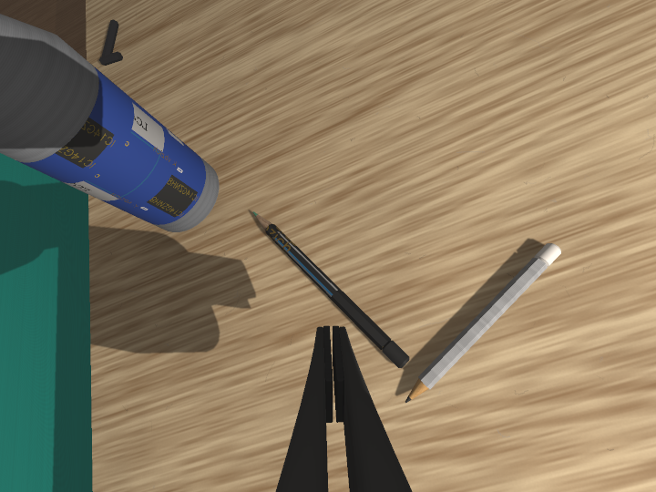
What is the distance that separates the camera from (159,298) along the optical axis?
22.2 cm

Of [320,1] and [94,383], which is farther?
[320,1]

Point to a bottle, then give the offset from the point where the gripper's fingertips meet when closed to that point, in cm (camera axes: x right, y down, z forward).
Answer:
(95,133), offset (-10.5, -8.8, 2.1)

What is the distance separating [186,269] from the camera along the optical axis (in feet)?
0.730

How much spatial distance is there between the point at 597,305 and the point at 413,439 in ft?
0.335

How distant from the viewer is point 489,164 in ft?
0.606

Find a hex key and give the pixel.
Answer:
(109, 46)

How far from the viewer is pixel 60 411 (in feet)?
1.702

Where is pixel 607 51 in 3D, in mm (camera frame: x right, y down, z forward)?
(151, -105, 185)

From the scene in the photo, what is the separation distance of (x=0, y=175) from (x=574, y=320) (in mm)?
788

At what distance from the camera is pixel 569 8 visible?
0.651 feet

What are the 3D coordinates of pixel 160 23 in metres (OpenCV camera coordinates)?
(-0.154, -0.205, 0.314)

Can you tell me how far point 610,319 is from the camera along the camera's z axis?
149 mm

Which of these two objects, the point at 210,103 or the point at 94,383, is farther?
the point at 210,103

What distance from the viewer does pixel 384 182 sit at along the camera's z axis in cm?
20.0

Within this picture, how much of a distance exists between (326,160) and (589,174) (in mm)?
140

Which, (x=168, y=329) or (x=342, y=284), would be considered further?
(x=168, y=329)

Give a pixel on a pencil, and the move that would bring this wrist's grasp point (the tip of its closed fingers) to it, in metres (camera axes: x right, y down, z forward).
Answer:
[336,294], offset (0.003, -0.012, 0.049)

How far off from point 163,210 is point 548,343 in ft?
0.704

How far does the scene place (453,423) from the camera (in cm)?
15.4
